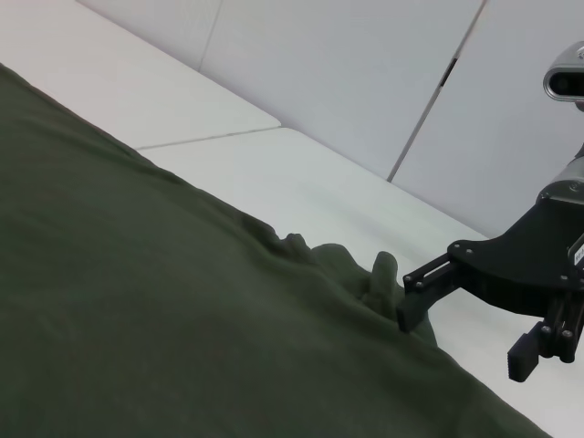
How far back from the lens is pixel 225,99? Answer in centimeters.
88.8

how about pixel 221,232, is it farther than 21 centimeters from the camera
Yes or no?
Yes

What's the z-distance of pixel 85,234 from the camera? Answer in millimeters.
411

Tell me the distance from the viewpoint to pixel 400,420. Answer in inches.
14.8

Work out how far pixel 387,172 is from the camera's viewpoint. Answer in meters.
0.870

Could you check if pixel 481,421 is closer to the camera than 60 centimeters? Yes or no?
Yes

